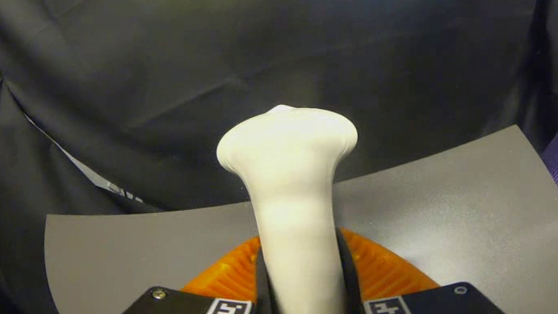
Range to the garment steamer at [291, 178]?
The depth of the garment steamer at [291, 178] is 0.137 meters.
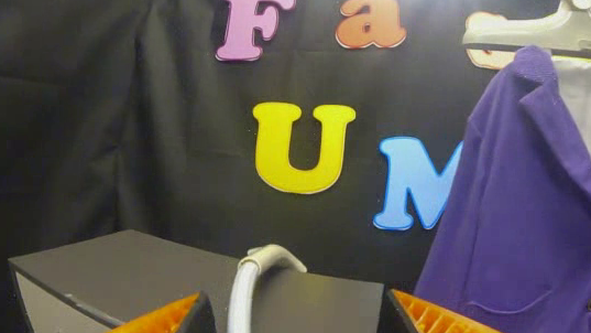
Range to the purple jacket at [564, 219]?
The depth of the purple jacket at [564, 219] is 0.350 meters.
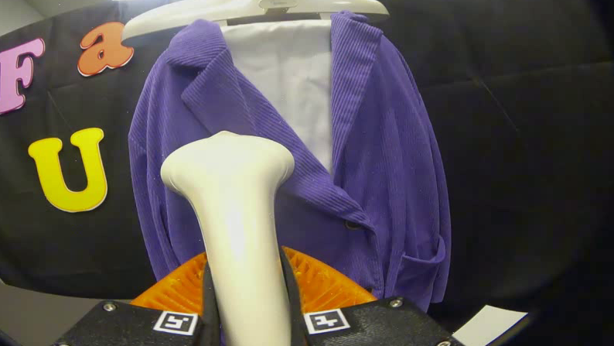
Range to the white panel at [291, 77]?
The depth of the white panel at [291, 77] is 0.242 meters.
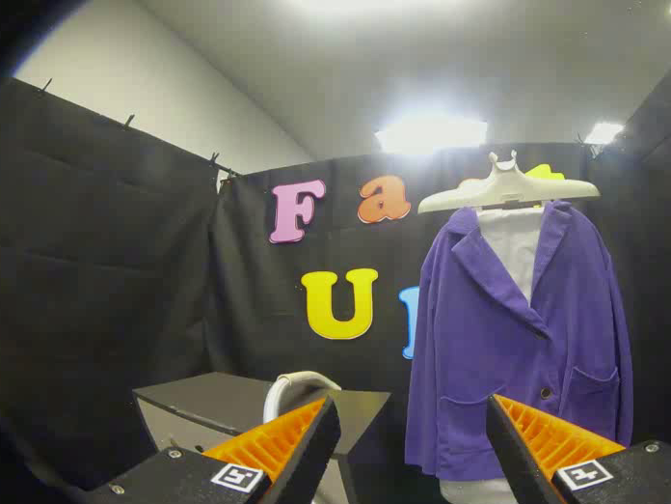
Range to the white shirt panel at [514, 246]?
The depth of the white shirt panel at [514, 246] is 0.489 meters.
